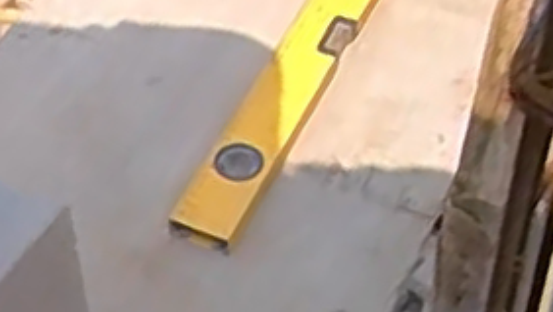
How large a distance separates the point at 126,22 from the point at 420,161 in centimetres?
29.9

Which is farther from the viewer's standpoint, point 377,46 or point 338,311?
point 377,46

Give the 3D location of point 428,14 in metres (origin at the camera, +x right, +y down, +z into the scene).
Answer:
(0.136, -0.127, 1.070)

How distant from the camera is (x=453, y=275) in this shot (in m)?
0.778

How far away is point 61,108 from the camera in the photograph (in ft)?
3.116

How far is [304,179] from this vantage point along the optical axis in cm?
92.6

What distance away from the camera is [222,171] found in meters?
0.902

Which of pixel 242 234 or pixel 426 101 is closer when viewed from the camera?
pixel 242 234

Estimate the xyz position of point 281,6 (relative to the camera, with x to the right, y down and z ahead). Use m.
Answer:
(0.004, -0.134, 1.064)

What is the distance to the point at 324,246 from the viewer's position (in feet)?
2.884

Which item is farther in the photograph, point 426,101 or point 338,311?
point 426,101

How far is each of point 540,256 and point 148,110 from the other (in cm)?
33.0

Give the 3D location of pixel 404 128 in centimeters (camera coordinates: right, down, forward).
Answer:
(10.3, -2.2, 96.2)

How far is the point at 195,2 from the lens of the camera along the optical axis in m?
1.081

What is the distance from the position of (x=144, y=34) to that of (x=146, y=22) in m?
0.042

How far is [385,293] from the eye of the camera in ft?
2.829

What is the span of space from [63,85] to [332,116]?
22.4cm

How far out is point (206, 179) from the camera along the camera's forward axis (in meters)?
0.901

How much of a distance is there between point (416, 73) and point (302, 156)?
0.140m

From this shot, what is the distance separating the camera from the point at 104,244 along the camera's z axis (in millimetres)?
856
